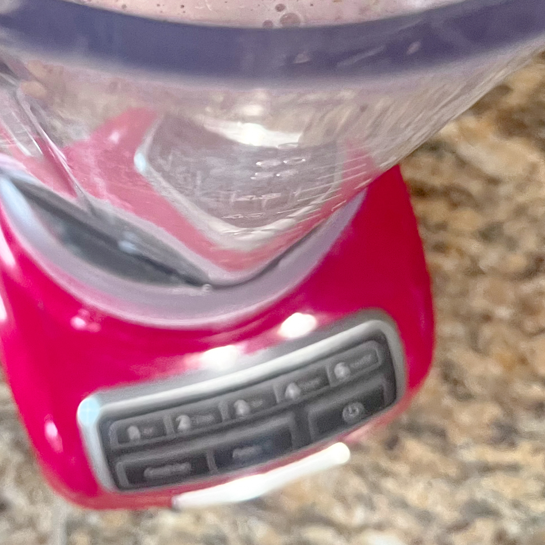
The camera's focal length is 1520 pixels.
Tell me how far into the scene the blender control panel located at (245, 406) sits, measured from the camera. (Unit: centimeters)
56.2 centimeters
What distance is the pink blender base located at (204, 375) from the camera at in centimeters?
56.0 centimeters
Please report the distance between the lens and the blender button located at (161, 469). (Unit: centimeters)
56.7 centimeters
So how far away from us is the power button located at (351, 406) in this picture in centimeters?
57.5 centimeters
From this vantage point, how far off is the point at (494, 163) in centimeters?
65.0 centimeters
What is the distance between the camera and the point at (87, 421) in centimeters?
56.8 centimeters
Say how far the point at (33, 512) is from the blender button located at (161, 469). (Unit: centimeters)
7.1 centimeters
